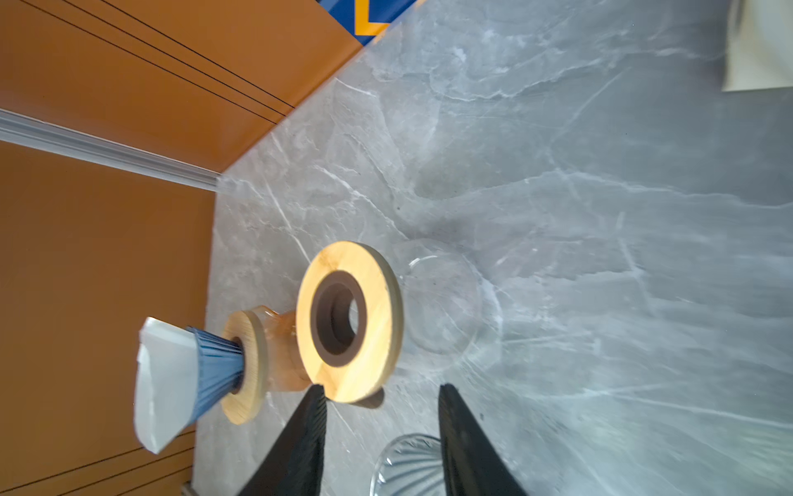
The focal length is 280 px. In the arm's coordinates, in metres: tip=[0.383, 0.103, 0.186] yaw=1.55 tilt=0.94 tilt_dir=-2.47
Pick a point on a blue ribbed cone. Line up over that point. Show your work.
Blue ribbed cone: pixel (221, 364)
Where the gripper would land: (525, 341)
Error right in the image: about -0.272 m
Error up in the image: about -0.031 m
Image right, in the arm's axes = (cos(yaw), sin(yaw)) = (cos(1.55), sin(1.55)) = (0.021, 1.000)
Image up, in the arm's axes = (-sin(yaw), cos(yaw)) = (-1.000, 0.021)
Move = error right * image right + error up * image up = -0.272 * (0.021, 1.000) + (-0.031) * (-1.000, 0.021) = (0.025, -0.273) m
New position = tip + move = (0.383, 0.103) + (0.025, -0.273) = (0.408, -0.170) m
Length of the move = sqrt(0.025^2 + (-0.273)^2) = 0.274 m
Lined up before moving (within 0.02 m)? 0.274 >= 0.02, so no
